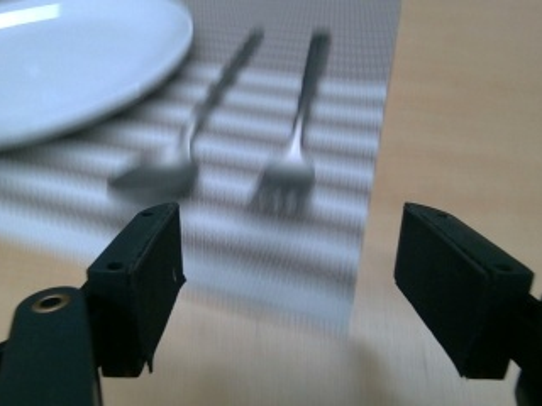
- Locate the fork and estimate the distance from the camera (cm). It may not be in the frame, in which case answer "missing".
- (293, 161), 17.7 centimetres
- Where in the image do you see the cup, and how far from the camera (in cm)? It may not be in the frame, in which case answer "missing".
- missing
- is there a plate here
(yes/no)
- yes
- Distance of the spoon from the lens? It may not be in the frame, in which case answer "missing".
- 18.0 centimetres
